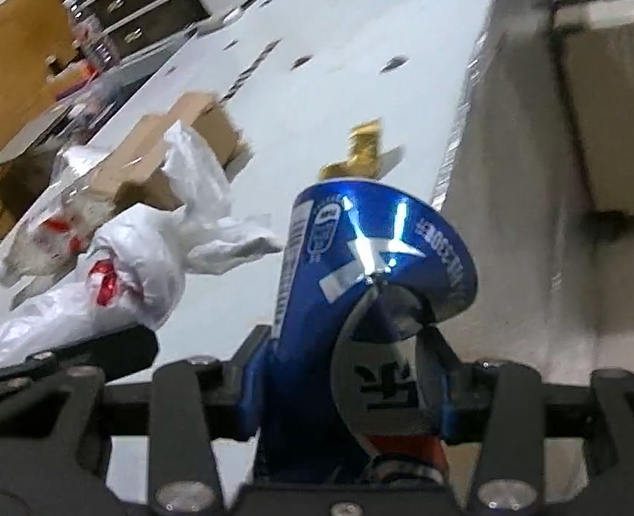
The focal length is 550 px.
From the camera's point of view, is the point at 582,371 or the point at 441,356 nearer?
the point at 441,356

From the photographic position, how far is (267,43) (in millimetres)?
797

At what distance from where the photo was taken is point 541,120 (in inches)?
27.45

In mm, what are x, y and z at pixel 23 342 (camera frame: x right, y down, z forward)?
(-109, 33, 181)

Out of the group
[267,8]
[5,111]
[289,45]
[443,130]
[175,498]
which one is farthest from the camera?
[5,111]

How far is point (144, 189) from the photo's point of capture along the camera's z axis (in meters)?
0.45

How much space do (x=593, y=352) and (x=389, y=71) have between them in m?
0.74

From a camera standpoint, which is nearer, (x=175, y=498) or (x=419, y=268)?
(x=175, y=498)

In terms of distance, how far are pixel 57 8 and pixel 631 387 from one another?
1752 millimetres

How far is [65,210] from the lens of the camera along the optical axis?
53.2cm

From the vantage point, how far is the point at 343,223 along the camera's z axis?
124 mm

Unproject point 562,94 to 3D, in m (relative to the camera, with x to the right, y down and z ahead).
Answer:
(0.457, -0.298, 0.919)

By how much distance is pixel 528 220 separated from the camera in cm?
57.7

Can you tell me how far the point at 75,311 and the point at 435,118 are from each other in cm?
32.1

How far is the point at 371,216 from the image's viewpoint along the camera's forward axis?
123 mm

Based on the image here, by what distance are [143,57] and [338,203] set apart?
1.25 meters

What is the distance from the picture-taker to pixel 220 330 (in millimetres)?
362

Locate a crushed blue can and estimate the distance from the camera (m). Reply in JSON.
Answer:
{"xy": [362, 266], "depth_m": 0.118}
